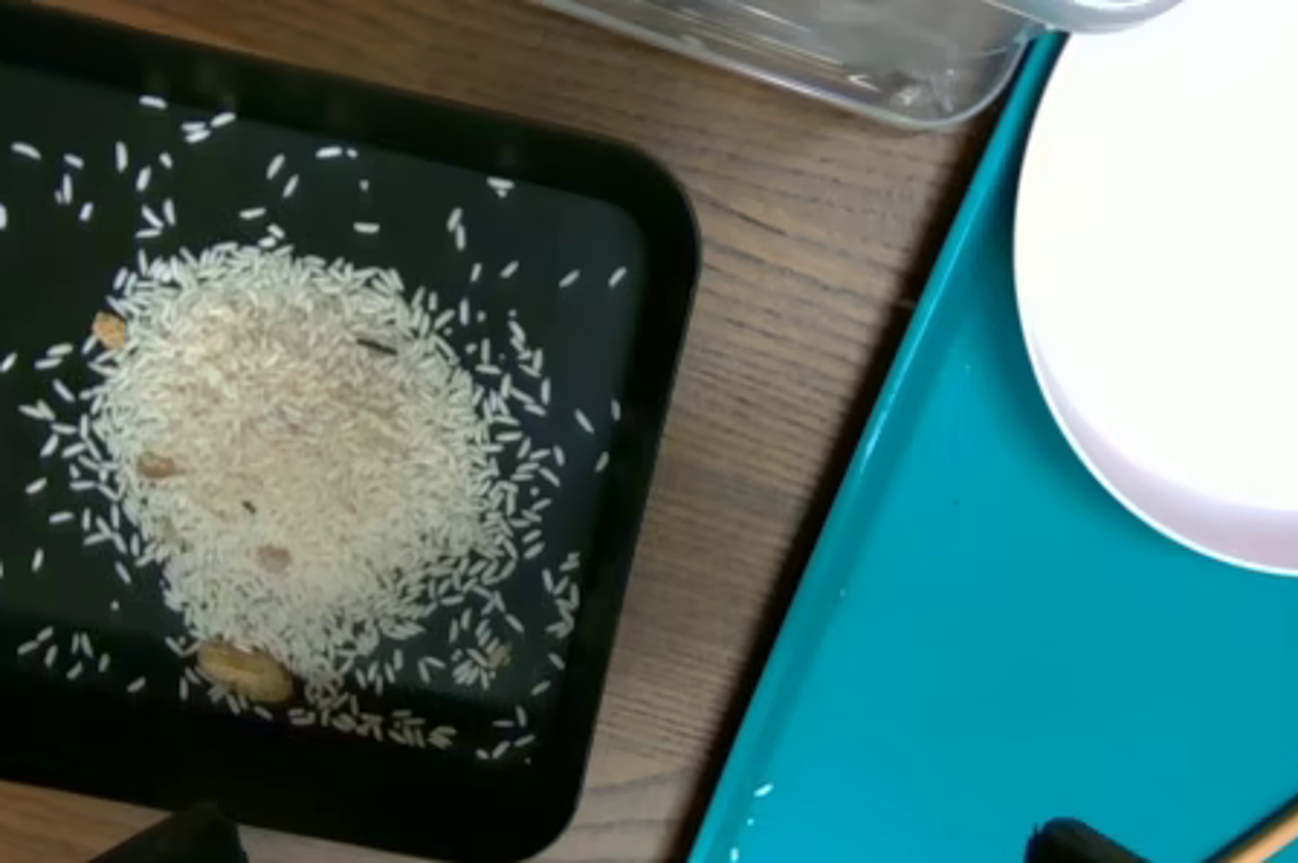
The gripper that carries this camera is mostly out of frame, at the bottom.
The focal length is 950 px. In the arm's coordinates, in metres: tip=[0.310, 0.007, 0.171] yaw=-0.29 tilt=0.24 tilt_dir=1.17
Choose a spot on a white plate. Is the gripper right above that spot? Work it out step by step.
White plate: pixel (1287, 218)
Where the gripper would land: (617, 522)
Error right in the image ≈ 0.178 m
Error up in the image ≈ 0.082 m
Image right, in the arm's axes = (cos(yaw), sin(yaw)) = (cos(-0.29), sin(-0.29)) = (0.958, -0.286)
Image up, in the arm's axes = (-sin(yaw), cos(yaw)) = (0.286, 0.958)
Move = error right × image right + error up × image up = 0.178 × (0.958, -0.286) + 0.082 × (0.286, 0.958) = (0.194, 0.028) m
Target = tip + move = (0.310, 0.007) + (0.194, 0.028) = (0.504, 0.035) m
Length of the move = √(0.194² + 0.028²) = 0.196 m
Lined up (within 0.02 m)? 0.196 ≥ 0.02, so no
